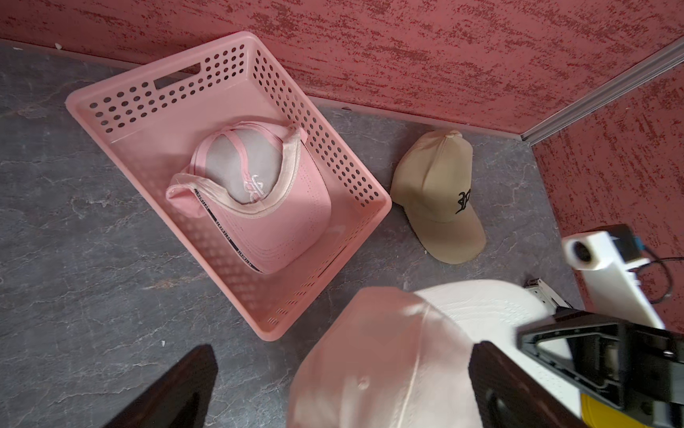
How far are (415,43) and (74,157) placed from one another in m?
0.529

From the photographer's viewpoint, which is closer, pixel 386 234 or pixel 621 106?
pixel 386 234

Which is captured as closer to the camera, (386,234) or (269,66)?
(269,66)

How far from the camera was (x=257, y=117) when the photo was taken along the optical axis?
0.451 metres

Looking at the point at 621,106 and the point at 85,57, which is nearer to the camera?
the point at 85,57

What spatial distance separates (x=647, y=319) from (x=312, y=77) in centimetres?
52.8

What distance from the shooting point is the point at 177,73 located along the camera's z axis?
0.370m

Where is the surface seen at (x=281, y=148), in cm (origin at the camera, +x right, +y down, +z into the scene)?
(-9.6, -9.9, 42.5)

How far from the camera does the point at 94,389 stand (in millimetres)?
293

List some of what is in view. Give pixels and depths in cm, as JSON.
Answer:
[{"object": "tan cap", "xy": [439, 190], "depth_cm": 47.7}, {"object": "pink cap", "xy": [278, 216], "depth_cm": 40.2}]

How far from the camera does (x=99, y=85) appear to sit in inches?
11.80

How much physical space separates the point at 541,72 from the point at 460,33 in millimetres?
256

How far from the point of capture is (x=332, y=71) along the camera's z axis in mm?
492

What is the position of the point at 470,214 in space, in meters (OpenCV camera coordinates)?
(0.269, -0.001, 0.561)

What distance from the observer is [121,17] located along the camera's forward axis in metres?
0.358

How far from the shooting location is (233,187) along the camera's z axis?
0.379 metres

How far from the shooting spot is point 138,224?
34.8cm

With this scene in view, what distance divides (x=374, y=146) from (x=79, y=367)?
513 mm
